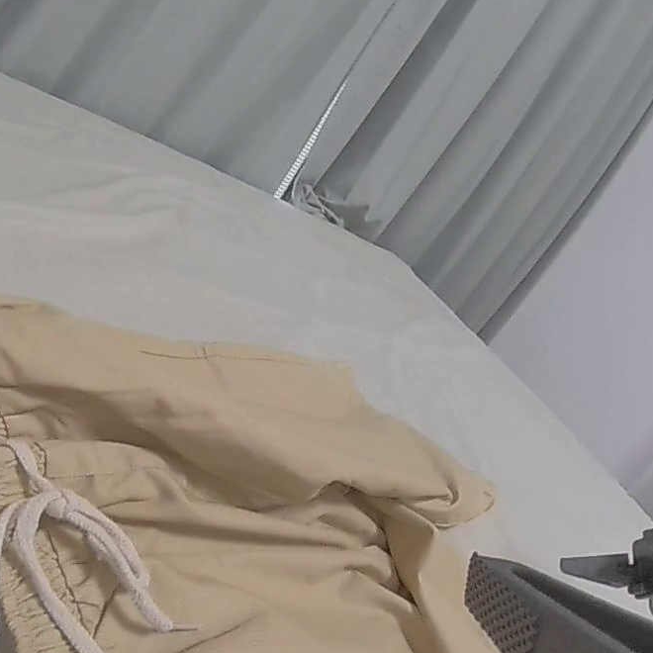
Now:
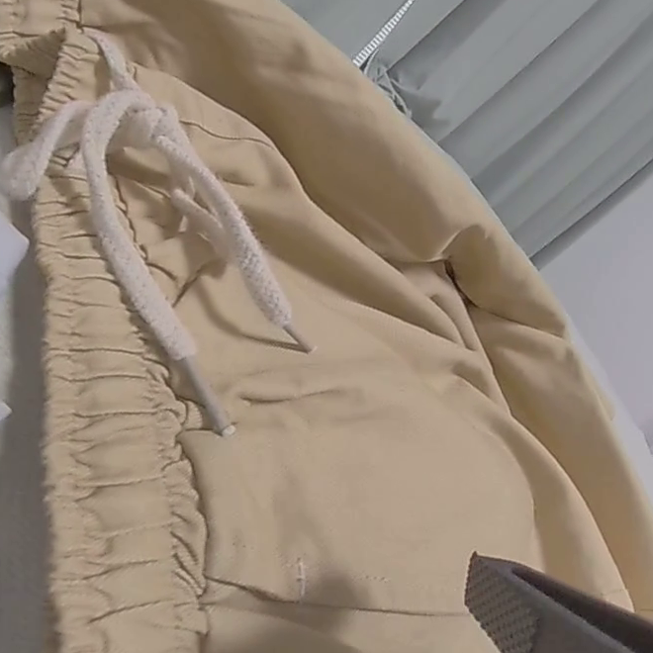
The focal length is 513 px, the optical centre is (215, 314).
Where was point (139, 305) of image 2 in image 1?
[72, 642]
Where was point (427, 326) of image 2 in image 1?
[318, 544]
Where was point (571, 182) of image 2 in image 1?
[508, 246]
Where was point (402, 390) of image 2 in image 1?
[267, 641]
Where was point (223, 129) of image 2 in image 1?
[118, 467]
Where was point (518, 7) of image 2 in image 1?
[422, 105]
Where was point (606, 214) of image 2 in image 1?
[548, 265]
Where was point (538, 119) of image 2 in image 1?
[463, 197]
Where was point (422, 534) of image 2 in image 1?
out of view
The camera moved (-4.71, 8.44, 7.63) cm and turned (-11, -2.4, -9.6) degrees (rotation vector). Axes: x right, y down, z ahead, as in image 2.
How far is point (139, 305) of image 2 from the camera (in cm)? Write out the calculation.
Same point in image 1: (72, 642)
Lens distortion: too large to triangulate
Estimated depth ≈ 12.0 cm
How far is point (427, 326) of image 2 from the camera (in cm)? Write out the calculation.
Same point in image 1: (318, 544)
Lens distortion: too large to triangulate
Estimated depth ≈ 23.7 cm
